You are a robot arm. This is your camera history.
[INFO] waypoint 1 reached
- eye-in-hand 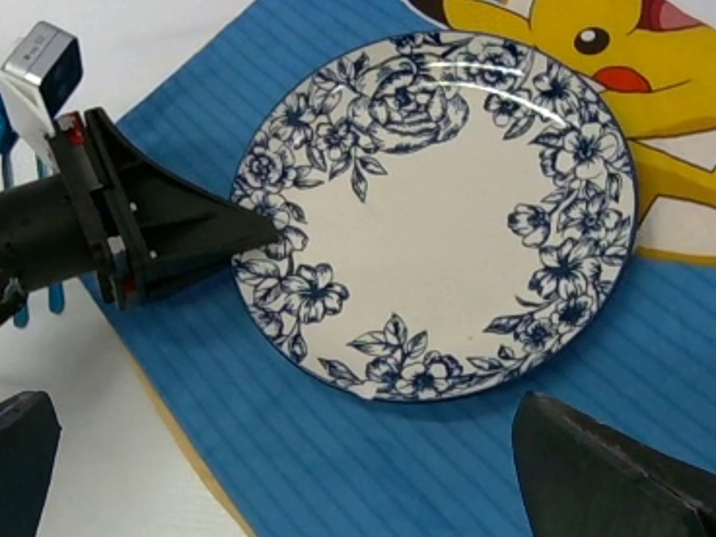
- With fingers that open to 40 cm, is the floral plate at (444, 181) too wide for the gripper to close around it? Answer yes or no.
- no
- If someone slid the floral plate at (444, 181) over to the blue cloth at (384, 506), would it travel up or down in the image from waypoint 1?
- down
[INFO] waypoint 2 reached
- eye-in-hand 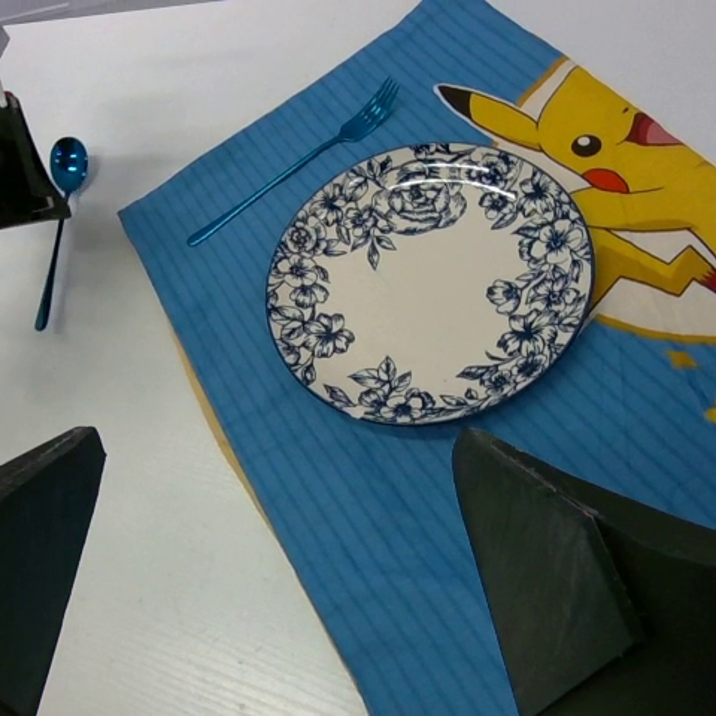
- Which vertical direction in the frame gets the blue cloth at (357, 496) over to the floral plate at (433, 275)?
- up
